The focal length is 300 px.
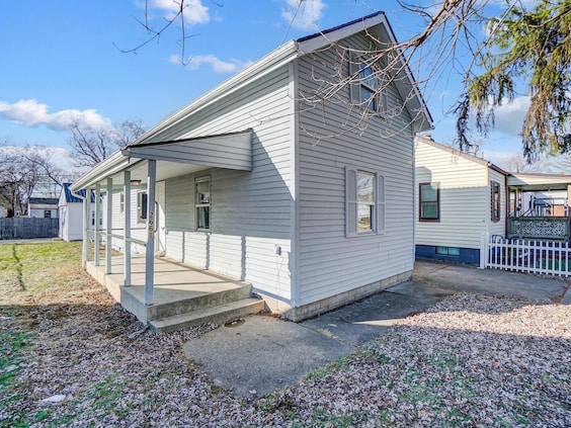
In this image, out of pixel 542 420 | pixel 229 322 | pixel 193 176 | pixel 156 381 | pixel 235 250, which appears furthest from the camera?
pixel 193 176

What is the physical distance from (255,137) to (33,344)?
4707 millimetres

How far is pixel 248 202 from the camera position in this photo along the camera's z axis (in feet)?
19.7

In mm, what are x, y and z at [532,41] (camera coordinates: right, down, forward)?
(3853, -2687, 4676)

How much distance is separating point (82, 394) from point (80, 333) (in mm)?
1958

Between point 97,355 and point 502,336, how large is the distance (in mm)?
5687

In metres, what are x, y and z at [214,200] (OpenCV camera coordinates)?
(-1.61, -0.30, 6.88)

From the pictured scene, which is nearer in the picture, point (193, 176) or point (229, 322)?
point (229, 322)

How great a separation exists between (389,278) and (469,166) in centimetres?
635

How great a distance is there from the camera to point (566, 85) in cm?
486

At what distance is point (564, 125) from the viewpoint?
5186mm

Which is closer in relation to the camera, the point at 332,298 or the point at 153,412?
the point at 153,412

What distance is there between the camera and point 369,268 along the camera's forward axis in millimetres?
6829

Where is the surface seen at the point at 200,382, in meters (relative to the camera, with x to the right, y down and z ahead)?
(-0.91, 1.83, 3.30)

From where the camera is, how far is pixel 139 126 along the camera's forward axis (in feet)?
108

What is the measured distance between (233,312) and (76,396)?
2.51 meters

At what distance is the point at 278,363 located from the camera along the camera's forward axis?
374cm

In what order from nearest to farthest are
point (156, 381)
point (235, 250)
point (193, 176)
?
point (156, 381) < point (235, 250) < point (193, 176)

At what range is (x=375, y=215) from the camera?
7.02m

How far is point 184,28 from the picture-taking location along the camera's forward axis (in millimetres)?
2883

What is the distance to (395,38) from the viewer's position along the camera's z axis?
7.18m

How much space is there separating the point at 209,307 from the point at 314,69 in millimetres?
4704

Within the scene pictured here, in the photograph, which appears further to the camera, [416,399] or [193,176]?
[193,176]
